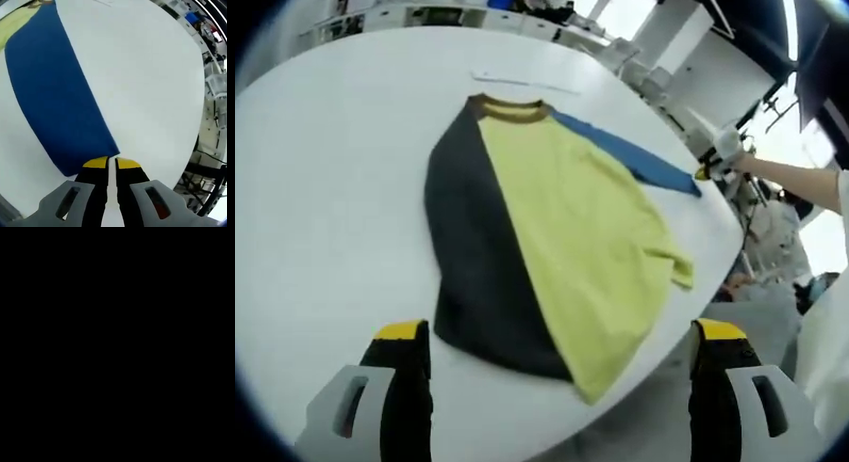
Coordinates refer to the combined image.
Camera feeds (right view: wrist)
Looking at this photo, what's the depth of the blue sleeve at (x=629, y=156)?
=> approximately 41.3 cm
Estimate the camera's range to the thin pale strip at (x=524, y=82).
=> approximately 43.7 cm
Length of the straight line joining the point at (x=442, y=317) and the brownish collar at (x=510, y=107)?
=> approximately 33.7 cm
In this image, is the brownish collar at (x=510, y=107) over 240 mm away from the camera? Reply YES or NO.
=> YES
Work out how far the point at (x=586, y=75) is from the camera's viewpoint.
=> approximately 65.6 cm
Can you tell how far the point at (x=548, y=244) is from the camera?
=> approximately 22.9 cm
